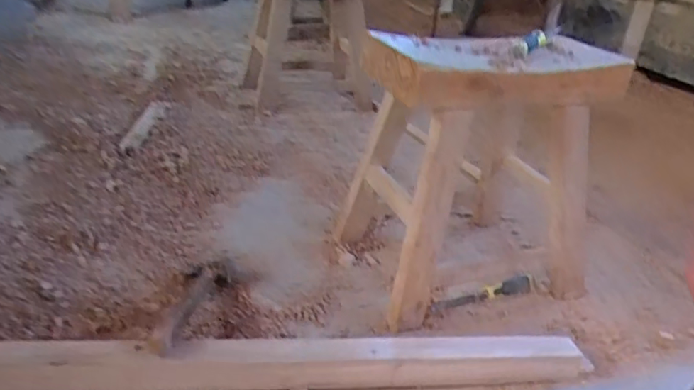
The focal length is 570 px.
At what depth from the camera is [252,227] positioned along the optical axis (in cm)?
135.3

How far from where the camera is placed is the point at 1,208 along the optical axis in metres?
1.313

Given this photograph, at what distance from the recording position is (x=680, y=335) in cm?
113.7

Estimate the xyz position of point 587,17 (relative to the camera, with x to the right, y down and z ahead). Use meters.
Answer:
(1.102, -0.816, 2.603)

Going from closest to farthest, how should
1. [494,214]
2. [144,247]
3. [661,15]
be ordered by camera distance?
[144,247], [494,214], [661,15]

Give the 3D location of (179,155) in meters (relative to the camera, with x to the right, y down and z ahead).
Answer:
(-0.473, -0.111, 1.604)

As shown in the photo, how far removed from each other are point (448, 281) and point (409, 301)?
0.099 meters

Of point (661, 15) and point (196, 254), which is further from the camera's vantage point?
point (661, 15)

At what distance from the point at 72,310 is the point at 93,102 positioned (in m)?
1.084

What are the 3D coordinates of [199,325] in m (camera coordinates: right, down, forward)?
(-0.266, 0.235, 1.020)

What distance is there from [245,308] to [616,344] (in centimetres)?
72.3

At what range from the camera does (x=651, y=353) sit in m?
1.090

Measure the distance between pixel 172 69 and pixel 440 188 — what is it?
1767mm

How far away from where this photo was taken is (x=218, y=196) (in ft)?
4.778

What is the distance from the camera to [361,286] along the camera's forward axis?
1200 mm

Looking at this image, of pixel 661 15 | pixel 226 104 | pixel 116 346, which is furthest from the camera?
pixel 661 15

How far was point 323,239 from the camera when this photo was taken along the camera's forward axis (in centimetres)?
132.8

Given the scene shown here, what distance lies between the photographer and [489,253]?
4.549 ft

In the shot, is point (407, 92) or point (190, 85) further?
point (190, 85)

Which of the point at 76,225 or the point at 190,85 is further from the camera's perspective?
the point at 190,85

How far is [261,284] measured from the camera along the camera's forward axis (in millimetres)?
1147

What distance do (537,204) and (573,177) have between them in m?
0.154

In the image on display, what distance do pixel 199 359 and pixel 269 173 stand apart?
80.5 cm
